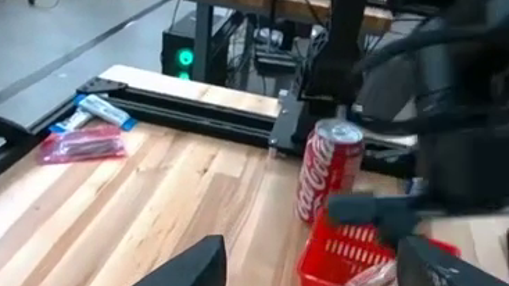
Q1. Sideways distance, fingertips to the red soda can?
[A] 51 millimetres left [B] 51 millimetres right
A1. [B]

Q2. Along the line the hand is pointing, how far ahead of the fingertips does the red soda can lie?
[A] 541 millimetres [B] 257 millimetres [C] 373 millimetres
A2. [C]

